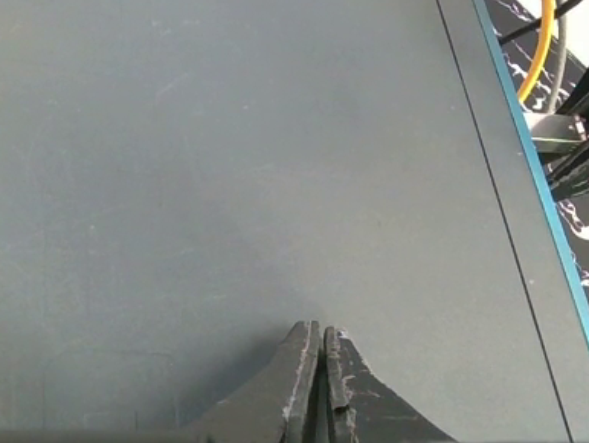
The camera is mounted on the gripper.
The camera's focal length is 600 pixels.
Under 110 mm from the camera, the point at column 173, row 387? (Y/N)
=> N
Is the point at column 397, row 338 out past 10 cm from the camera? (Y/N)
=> Y
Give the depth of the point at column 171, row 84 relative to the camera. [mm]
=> 174 mm
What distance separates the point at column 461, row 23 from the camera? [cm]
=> 22.1 cm
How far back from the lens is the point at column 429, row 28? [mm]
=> 216 mm
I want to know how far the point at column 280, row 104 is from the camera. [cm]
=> 18.5 cm
